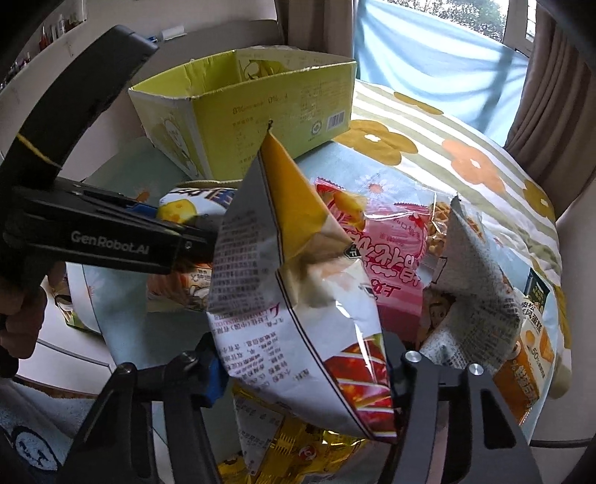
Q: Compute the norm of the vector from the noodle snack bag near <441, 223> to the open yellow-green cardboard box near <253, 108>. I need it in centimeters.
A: about 21.0 cm
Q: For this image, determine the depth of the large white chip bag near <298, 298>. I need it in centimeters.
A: about 8.2 cm
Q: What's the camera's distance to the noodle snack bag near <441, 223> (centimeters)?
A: about 19.3 cm
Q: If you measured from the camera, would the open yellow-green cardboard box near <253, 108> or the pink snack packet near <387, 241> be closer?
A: the pink snack packet
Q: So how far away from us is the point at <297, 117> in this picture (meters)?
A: about 0.219 m
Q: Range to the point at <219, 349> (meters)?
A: about 0.082 m
